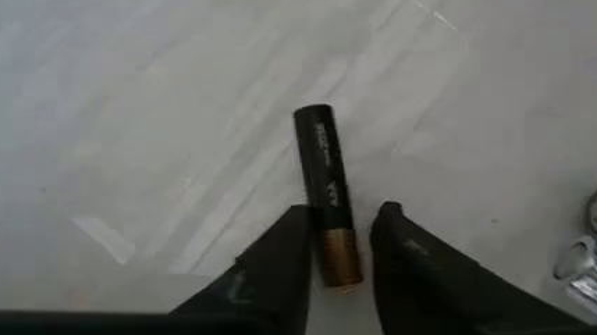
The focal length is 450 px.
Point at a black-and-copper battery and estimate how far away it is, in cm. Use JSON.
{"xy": [322, 180], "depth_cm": 10.5}
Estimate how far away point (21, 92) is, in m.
0.13
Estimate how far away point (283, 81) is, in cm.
11.8
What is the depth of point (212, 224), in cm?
11.3
